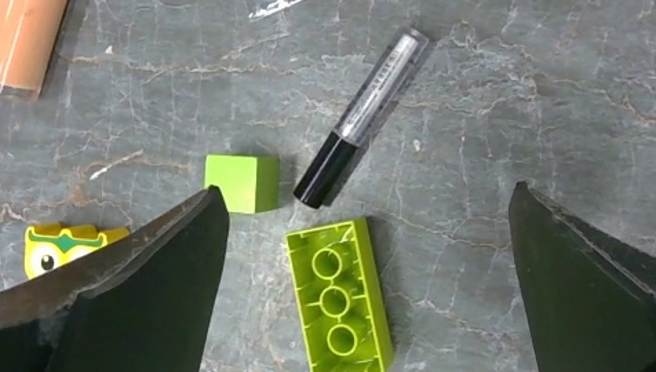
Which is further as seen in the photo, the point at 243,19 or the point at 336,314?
the point at 243,19

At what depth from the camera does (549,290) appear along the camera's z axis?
0.117 meters

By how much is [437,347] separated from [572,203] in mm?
85

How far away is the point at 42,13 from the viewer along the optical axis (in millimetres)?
299

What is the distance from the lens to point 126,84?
309mm

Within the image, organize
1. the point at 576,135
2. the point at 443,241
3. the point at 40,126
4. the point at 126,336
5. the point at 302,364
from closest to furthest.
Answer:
the point at 126,336
the point at 576,135
the point at 443,241
the point at 302,364
the point at 40,126

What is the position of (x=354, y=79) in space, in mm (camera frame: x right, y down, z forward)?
(13, -49, 269)

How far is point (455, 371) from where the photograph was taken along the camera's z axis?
0.851 ft

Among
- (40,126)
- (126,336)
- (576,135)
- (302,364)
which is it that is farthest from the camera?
(40,126)

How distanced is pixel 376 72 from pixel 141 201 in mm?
138

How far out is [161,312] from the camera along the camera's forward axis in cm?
10.9

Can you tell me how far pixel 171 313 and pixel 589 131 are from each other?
0.621ft

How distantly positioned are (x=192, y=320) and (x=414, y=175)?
154 millimetres

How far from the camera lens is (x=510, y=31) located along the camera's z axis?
24.5cm

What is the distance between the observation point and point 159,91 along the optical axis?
30.3 cm

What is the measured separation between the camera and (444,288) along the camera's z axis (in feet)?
0.852

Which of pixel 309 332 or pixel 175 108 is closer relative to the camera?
pixel 309 332

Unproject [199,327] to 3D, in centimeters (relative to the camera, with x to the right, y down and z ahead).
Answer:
(-2.7, 3.0, 13.2)

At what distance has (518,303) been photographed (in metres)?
0.249

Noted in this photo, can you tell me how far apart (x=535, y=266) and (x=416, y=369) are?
0.152 meters

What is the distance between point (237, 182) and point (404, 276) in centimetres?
8.4

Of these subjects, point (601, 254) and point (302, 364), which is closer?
point (601, 254)

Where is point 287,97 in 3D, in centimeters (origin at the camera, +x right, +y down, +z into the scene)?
(-1.8, -4.2, 28.0)
